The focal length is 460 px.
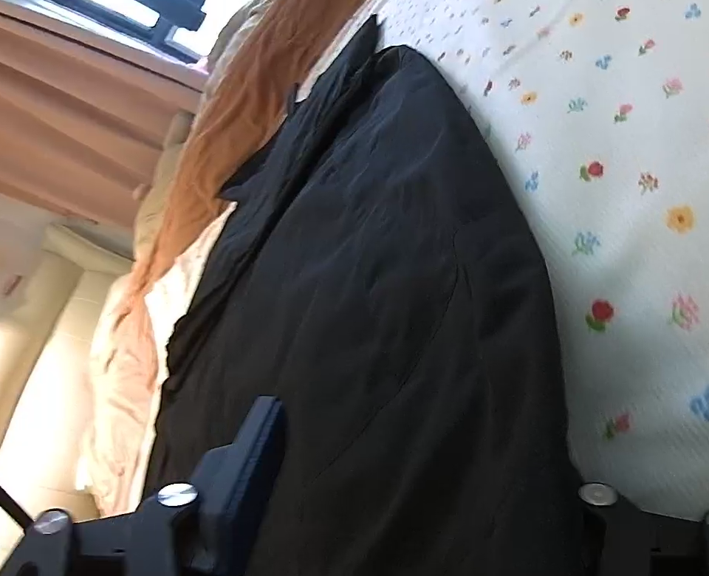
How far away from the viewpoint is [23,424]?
1.167 m

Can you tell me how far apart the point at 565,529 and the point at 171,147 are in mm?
1913

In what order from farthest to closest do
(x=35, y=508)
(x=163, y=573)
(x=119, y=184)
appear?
1. (x=119, y=184)
2. (x=35, y=508)
3. (x=163, y=573)

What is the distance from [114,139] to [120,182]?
0.193 metres

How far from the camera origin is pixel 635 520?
2.51 inches

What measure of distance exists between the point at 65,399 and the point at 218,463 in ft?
5.146

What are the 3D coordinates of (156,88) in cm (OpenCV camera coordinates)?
(-74.9, -74.4, 153.2)

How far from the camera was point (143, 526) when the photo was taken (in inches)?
2.71

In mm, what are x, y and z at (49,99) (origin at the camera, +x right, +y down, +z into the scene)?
(-1228, -749, 1467)

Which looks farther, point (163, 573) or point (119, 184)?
point (119, 184)

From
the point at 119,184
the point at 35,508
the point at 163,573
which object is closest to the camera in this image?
the point at 163,573

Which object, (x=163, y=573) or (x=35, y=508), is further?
(x=35, y=508)

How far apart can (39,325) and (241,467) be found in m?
1.833

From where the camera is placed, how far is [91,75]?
1.450m

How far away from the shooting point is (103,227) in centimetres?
190.2

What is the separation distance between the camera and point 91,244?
1877 millimetres

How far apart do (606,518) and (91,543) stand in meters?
0.093

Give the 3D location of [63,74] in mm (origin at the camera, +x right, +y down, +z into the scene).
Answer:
(-1128, -815, 1411)

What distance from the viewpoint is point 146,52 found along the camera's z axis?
4.774ft

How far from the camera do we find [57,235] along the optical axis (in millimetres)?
1814

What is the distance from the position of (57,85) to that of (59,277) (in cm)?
79.7

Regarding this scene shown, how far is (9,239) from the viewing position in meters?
1.724
